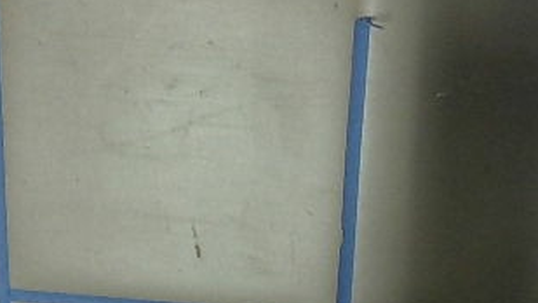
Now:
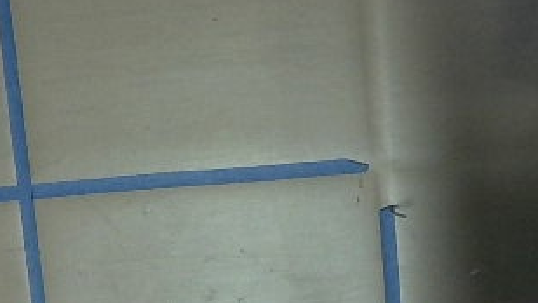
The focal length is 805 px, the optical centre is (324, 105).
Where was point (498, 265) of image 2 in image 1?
[466, 90]
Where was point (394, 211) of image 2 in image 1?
[371, 22]
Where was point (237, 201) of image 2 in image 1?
out of view
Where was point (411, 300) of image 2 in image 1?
[374, 114]
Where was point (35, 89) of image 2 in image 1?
out of view
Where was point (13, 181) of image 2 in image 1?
out of view
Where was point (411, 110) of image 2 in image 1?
out of view
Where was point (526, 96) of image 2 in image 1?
out of view
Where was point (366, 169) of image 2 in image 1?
out of view
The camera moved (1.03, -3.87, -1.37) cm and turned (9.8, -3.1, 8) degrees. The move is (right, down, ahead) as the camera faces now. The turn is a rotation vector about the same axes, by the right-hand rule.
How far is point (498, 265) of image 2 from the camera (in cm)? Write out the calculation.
In image 1: (466, 90)
Lens distortion: small
Without the rotation = (466, 90) rotated by (-9.8, 3.1, -8) degrees = (519, 206)
Disparity in y = 206 - 265 = -59 px
Pixels from centre = 206 - 105 = 101 px
Depth = (focal length × move down - pixels from centre × move ahead) / disparity = (805 × (-3.87) - 101 × (-1.37)) / (-59) = (-3115.35 - (-138.37)) / (-59) = -2976.98 / (-59) = 50.5 cm
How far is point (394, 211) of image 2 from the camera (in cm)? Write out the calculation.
In image 1: (371, 22)
Lens distortion: small
Without the rotation = (371, 22) rotated by (-9.8, 3.1, -8) degrees = (412, 151)
Disparity in y = 151 - 211 = -60 px
Pixels from centre = 151 - 105 = 46 px
Depth = (focal length × move down - pixels from centre × move ahead) / disparity = (805 × (-3.87) - 46 × (-1.37)) / (-60) = (-3115.35 - (-63.02)) / (-60) = -3052.33 / (-60) = 50.9 cm
